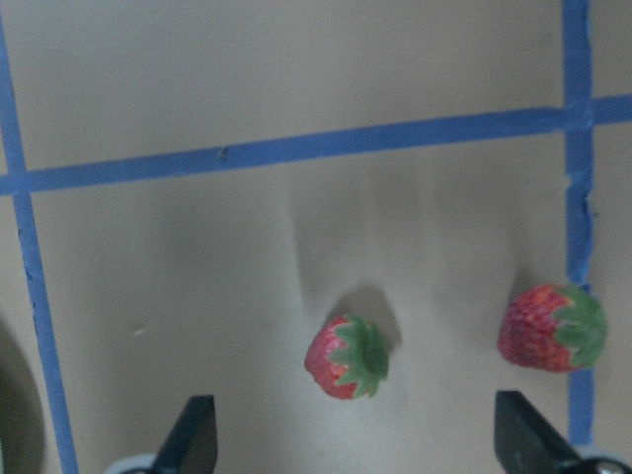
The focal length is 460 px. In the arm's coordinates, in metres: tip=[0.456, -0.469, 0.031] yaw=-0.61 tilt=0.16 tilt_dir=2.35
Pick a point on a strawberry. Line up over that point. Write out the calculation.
Strawberry: at (554, 330)
Where the gripper would land: (353, 397)
Gap right in the picture ~ 0.067 m
Gap up in the picture ~ 0.027 m
Picture right, in the arm's axes = (cos(yaw), sin(yaw)) = (cos(-0.61), sin(-0.61)) = (0.820, -0.573)
Picture up, in the arm's axes = (-sin(yaw), cos(yaw)) = (0.573, 0.820)
Move = gap right * picture right + gap up * picture up = 0.067 * (0.820, -0.573) + 0.027 * (0.573, 0.820) = (0.070, -0.016) m
Target = tip + move = (0.456, -0.469) + (0.070, -0.016) = (0.526, -0.485) m
Distance to move = sqrt(0.070**2 + (-0.016)**2) = 0.072 m
Lined up to begin with (within 0.02 m)? 0.072 >= 0.02, so no
